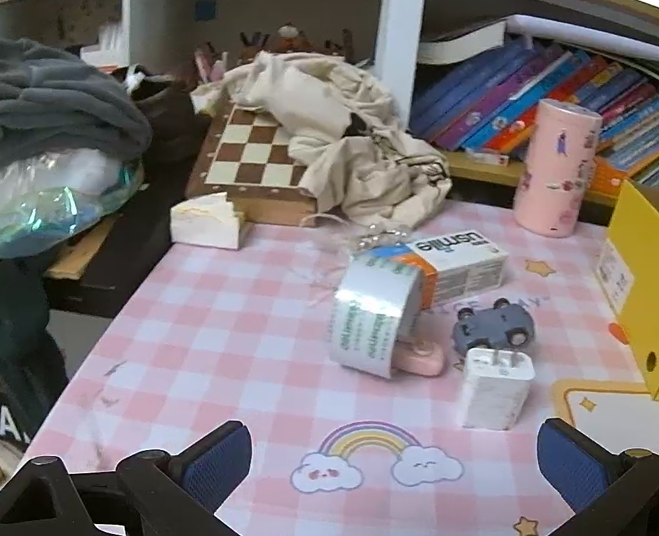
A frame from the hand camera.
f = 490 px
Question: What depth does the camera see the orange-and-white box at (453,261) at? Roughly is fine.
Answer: 43 centimeters

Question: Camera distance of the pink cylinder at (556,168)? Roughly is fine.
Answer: 53 centimeters

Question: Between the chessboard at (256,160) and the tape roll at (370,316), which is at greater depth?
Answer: the chessboard

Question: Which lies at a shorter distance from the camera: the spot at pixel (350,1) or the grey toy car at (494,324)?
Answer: the grey toy car at (494,324)

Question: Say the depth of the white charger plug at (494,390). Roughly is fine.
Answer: 29 centimeters

